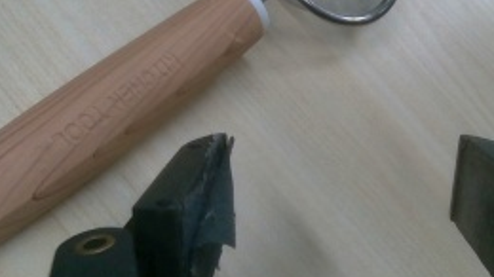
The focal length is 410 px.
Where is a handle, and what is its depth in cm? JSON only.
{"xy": [71, 135], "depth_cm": 11.6}
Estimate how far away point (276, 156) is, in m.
0.153
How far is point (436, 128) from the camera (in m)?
0.190
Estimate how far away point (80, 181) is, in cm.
11.9
